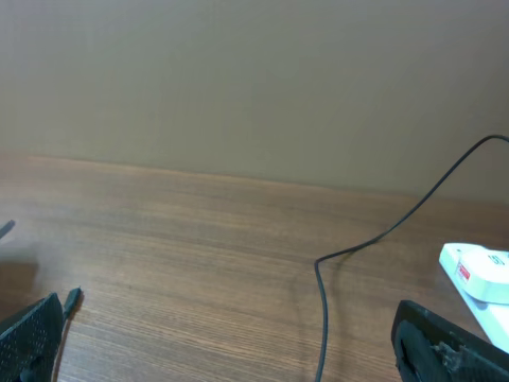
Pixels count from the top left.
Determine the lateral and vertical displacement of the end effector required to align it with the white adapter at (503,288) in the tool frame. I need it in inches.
It's 9.7 in to the right and 5.3 in down.

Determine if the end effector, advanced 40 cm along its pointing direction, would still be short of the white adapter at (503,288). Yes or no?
No.

